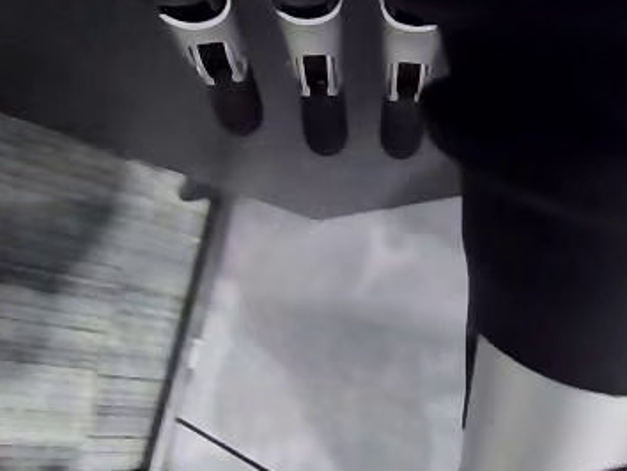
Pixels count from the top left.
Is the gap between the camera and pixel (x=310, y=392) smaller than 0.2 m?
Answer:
Nope.
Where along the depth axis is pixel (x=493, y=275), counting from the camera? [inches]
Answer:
Roughly 2.4 in.
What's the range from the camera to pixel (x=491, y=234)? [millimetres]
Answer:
Roughly 59 mm.
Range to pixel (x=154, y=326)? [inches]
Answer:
Roughly 27.1 in.
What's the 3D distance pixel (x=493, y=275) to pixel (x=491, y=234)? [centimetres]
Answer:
Roughly 0.6 cm.
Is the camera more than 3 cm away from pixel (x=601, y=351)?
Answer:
Yep.
